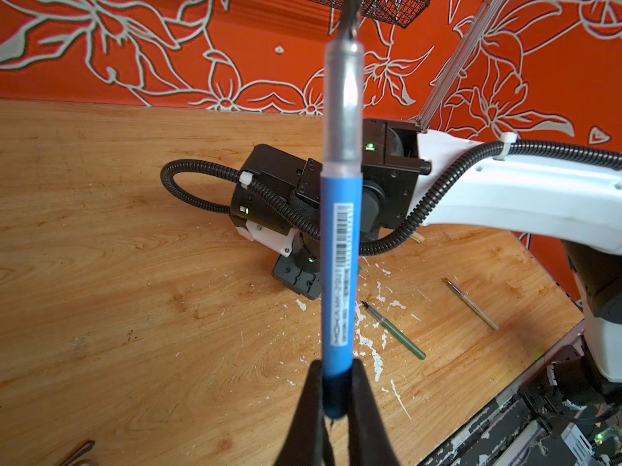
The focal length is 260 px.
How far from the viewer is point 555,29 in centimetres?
56.8

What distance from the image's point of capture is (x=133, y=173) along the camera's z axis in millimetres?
477

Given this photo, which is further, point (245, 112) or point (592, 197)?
point (245, 112)

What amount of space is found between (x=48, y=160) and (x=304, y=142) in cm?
45.8

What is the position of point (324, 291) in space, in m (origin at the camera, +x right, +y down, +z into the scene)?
(0.005, 0.017, 0.081)

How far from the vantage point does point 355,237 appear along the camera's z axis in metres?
0.075

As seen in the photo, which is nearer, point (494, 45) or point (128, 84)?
point (128, 84)

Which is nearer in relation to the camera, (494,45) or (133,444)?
(133,444)

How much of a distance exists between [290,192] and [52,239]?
360 millimetres

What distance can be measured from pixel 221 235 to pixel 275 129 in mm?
326

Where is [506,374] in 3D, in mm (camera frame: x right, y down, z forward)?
(335, 226, 422)

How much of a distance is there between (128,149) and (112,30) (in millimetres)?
200

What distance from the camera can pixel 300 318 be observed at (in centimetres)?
39.9

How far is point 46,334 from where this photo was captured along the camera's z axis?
1.069ft

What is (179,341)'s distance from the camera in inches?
13.77

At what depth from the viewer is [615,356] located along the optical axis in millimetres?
293

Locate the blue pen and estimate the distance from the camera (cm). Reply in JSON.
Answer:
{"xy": [338, 262], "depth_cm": 7.6}

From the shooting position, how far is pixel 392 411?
0.355 metres
